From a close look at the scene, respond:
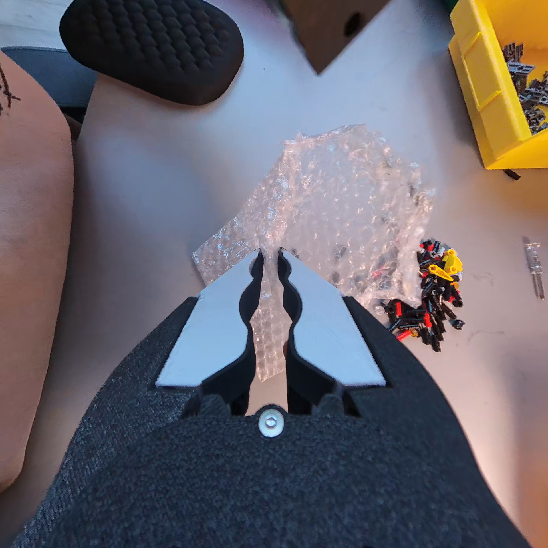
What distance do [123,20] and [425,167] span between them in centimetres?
36.1

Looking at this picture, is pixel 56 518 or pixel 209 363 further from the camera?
pixel 209 363

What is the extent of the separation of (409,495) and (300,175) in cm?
13.8

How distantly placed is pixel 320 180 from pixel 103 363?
0.728ft

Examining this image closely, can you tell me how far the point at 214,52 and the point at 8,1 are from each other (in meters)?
1.696

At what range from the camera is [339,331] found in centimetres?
7.9

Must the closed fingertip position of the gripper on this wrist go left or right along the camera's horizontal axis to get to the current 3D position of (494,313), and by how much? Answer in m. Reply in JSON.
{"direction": "right", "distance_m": 0.224}

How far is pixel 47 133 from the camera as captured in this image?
0.649ft

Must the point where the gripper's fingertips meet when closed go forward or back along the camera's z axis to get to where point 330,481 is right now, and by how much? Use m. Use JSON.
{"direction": "back", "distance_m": 0.109}

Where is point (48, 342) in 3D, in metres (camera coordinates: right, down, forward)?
(-0.171, 0.052, 0.174)

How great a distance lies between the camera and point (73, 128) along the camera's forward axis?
0.241 meters

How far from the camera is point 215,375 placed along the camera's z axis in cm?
6.5

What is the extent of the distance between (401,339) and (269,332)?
0.130m

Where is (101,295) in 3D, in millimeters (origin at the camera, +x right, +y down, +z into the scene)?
(-152, 19, 203)

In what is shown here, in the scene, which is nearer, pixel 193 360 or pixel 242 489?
pixel 242 489

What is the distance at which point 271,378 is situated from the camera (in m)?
0.201

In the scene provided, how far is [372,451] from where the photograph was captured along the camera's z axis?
0.047m

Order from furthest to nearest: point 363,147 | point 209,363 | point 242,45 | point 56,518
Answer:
point 242,45 → point 363,147 → point 209,363 → point 56,518

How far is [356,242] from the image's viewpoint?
154mm

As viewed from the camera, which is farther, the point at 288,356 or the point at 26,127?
the point at 26,127

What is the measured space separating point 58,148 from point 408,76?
0.394 metres

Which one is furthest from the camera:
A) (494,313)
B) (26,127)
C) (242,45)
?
(242,45)

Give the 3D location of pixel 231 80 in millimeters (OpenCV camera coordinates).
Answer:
(-48, -218, 259)

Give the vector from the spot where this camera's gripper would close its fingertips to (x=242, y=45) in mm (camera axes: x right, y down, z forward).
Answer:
(-36, -245, 109)

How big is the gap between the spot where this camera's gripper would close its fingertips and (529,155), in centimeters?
30.2

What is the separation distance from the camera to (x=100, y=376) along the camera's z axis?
189 millimetres

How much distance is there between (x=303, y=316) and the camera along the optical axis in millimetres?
86
